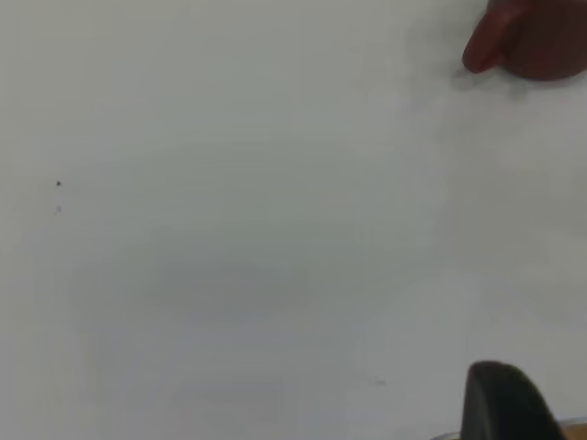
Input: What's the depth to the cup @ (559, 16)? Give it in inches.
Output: about 20 in
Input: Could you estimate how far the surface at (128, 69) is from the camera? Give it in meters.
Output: about 0.58 m
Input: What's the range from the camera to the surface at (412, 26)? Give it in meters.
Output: about 0.60 m
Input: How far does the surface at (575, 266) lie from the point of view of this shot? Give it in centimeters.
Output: about 50 cm
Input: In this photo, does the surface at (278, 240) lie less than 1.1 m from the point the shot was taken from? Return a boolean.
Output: true
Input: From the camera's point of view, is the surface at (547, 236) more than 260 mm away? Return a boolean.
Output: true
